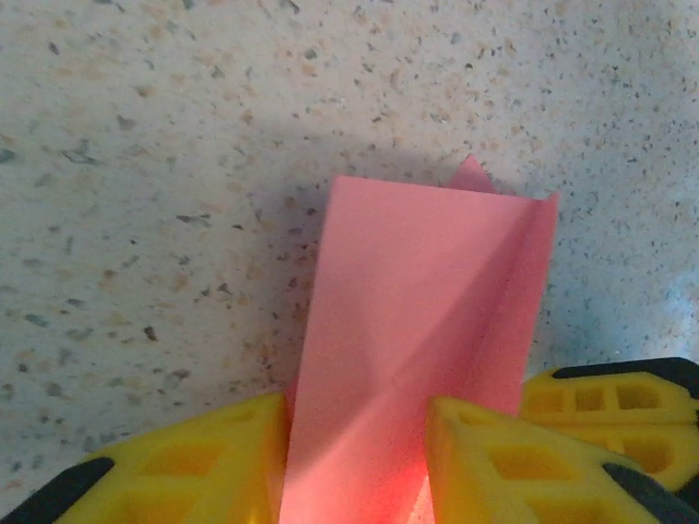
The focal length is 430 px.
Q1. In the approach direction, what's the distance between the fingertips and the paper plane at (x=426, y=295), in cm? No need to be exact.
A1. 3 cm

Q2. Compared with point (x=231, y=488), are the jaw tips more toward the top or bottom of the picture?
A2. top

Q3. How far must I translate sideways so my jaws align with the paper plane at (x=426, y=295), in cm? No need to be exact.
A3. right 2 cm

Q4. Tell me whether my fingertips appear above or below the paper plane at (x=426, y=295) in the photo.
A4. below

